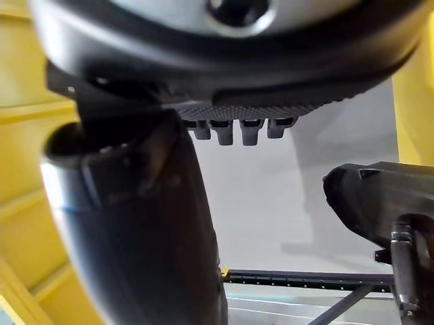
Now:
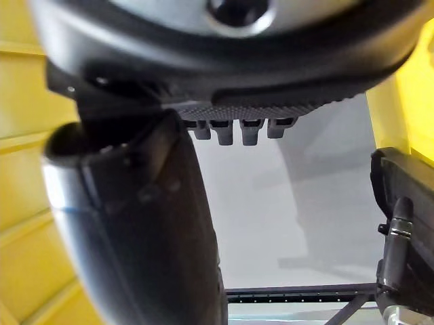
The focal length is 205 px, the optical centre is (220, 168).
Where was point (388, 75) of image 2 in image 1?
on the gripper
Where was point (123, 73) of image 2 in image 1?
on the gripper
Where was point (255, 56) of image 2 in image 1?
on the gripper
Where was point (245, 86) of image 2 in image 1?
on the gripper
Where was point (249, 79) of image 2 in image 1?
on the gripper
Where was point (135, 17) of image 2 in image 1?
on the gripper
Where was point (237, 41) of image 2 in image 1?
on the gripper
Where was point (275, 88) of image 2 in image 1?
on the gripper
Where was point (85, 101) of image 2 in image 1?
on the gripper
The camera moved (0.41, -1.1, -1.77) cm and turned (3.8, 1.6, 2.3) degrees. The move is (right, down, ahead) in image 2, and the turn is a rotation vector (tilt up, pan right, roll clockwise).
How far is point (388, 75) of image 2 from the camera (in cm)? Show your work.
In image 1: it moves with the camera, so can't triangulate
Depth by eye ≈ 5.8 cm
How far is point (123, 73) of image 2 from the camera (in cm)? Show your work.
In image 1: it moves with the camera, so can't triangulate
Depth by eye ≈ 5.2 cm
